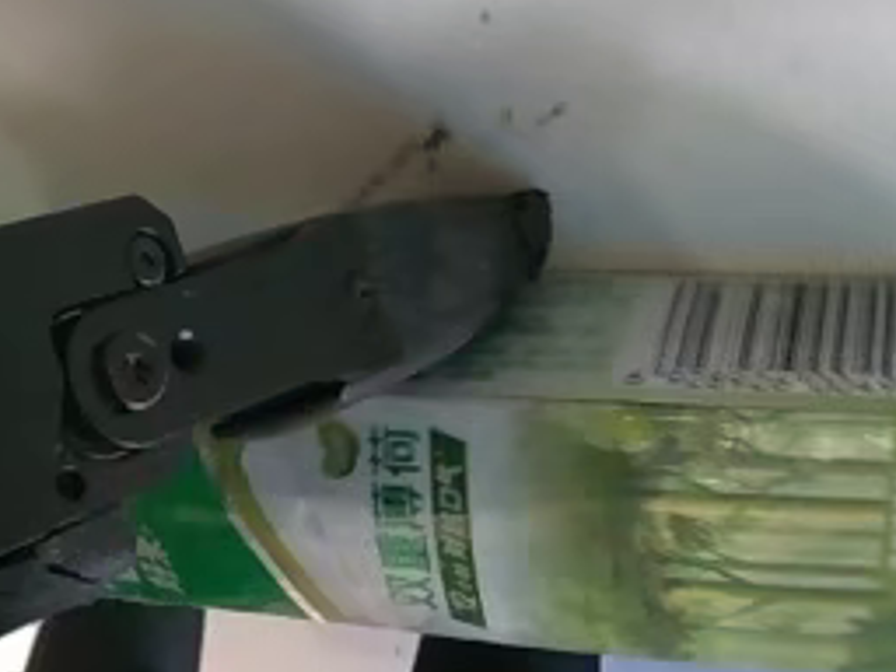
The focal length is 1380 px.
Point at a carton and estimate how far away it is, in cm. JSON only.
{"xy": [670, 470], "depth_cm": 13.0}
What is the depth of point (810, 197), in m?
0.13
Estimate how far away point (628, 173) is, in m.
0.13
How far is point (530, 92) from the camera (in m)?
0.13
